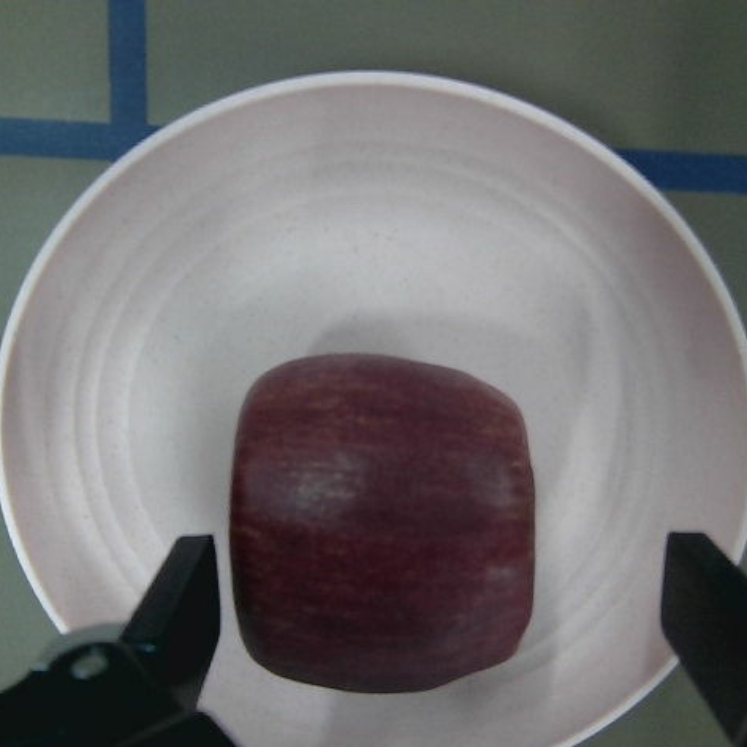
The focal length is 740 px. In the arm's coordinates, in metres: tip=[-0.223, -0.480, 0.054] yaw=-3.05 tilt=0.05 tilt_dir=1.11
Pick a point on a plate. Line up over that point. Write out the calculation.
Plate: pixel (420, 217)
Going straight down, the gripper lands at: (438, 556)
Gap right in the image ≈ -0.004 m
Gap up in the image ≈ 0.070 m
Image right, in the arm's axes = (cos(yaw), sin(yaw)) = (cos(-3.05), sin(-3.05)) = (-0.996, -0.091)
Image up, in the arm's axes = (-sin(yaw), cos(yaw)) = (0.091, -0.996)
Move = gap right * image right + gap up * image up = -0.004 * (-0.996, -0.091) + 0.070 * (0.091, -0.996) = (0.010, -0.069) m
Target = tip + move = (-0.223, -0.480) + (0.010, -0.069) = (-0.213, -0.549) m
Distance to move = sqrt(0.010^2 + (-0.069)^2) = 0.070 m
Lined up to begin with (within 0.02 m)? 0.070 >= 0.02, so no
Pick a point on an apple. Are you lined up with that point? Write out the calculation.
Apple: pixel (383, 478)
Going straight down, the gripper lands at: (438, 556)
Gap right in the image ≈ -0.011 m
Gap up in the image ≈ 0.023 m
Image right, in the arm's axes = (cos(yaw), sin(yaw)) = (cos(-3.05), sin(-3.05)) = (-0.996, -0.091)
Image up, in the arm's axes = (-sin(yaw), cos(yaw)) = (0.091, -0.996)
Move = gap right * image right + gap up * image up = -0.011 * (-0.996, -0.091) + 0.023 * (0.091, -0.996) = (0.013, -0.022) m
Target = tip + move = (-0.223, -0.480) + (0.013, -0.022) = (-0.210, -0.502) m
Distance to move = sqrt(0.013^2 + (-0.022)^2) = 0.026 m
Lined up (within 0.02 m)? 0.026 >= 0.02, so no
